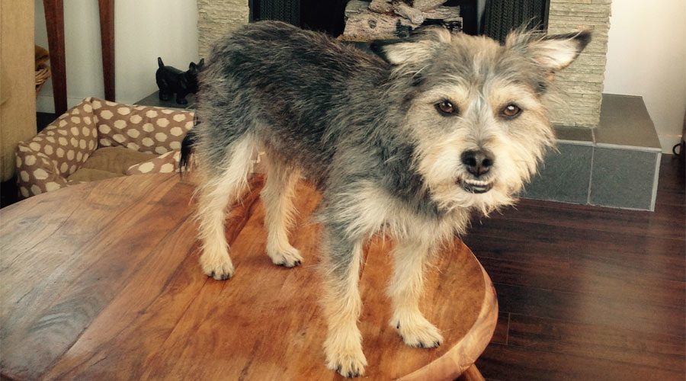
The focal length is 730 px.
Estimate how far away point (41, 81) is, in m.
3.725
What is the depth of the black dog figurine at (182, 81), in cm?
362.1
